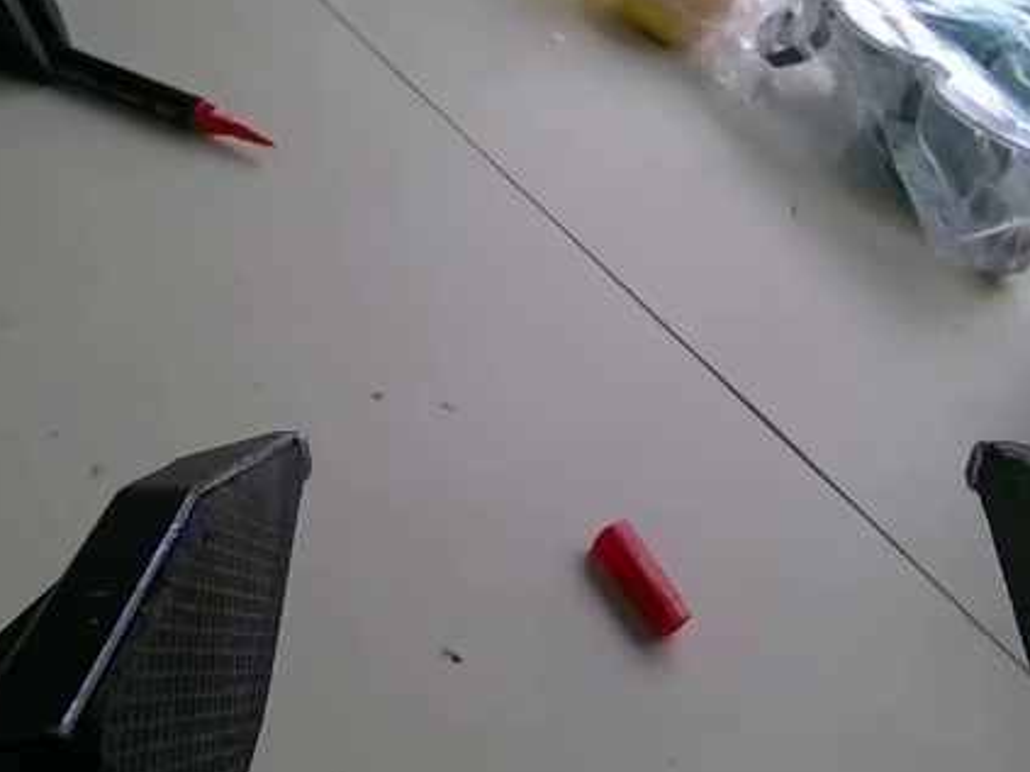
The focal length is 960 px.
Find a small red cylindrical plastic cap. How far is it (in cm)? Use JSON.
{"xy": [617, 554], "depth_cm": 25.8}
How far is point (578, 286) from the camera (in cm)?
35.6
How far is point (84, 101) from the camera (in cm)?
32.5
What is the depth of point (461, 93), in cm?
42.4
